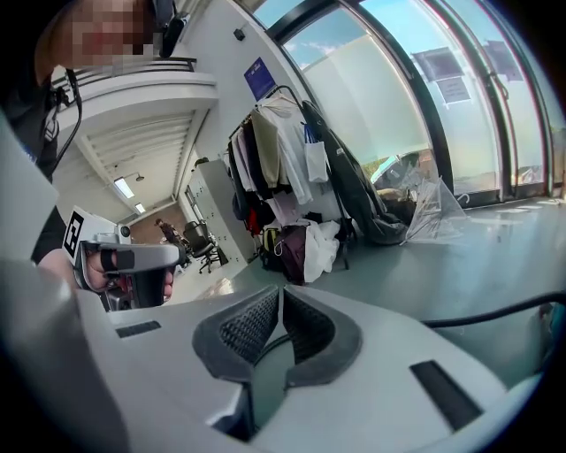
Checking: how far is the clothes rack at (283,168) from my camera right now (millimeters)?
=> 881 mm.
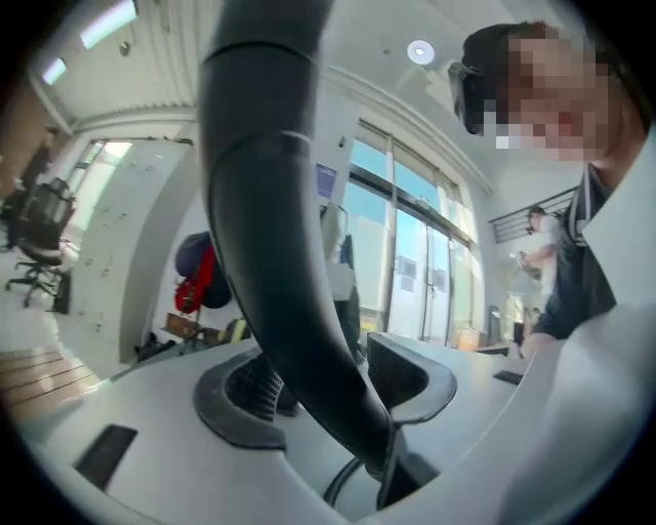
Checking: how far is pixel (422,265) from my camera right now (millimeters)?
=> 2406 mm.
